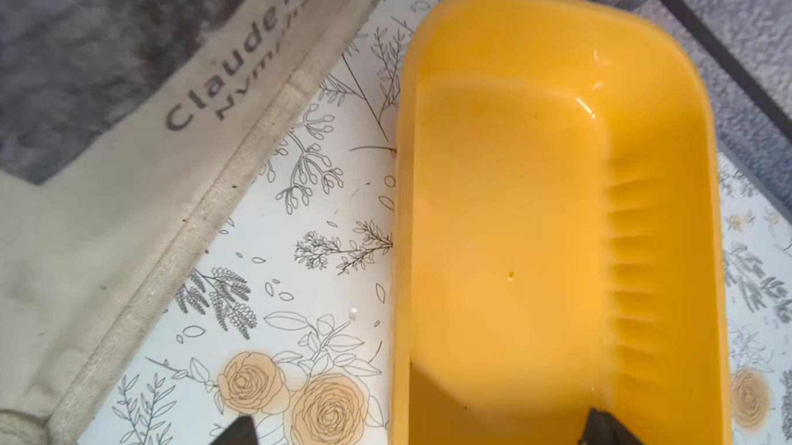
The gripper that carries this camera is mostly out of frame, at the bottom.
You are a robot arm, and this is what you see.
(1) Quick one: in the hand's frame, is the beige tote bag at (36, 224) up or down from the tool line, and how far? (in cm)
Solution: The gripper should go 3.6 centimetres up.
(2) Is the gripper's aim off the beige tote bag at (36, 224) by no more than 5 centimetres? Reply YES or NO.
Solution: NO
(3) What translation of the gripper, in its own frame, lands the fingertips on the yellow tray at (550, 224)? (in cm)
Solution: It's 8.4 centimetres right, 3.2 centimetres down and 15.5 centimetres forward.
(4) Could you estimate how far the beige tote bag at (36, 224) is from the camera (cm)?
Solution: Estimated at 10.7 centimetres.
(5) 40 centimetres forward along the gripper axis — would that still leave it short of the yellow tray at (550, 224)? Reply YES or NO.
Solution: NO
